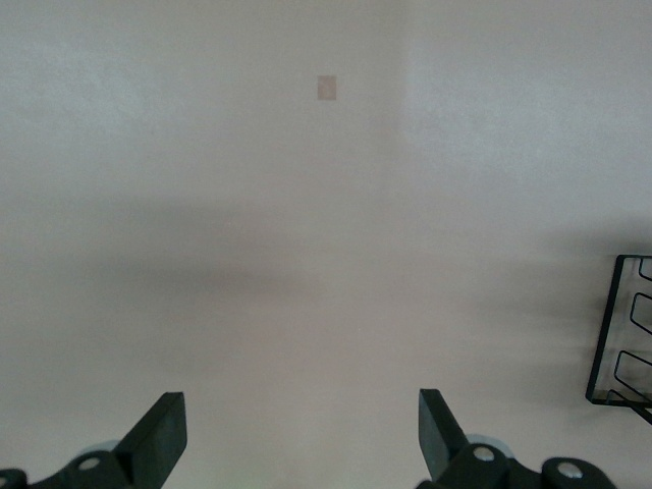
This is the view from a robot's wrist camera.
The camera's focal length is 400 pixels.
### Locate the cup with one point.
No cup in this image

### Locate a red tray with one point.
Not in the image

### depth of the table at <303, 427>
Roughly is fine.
61 cm

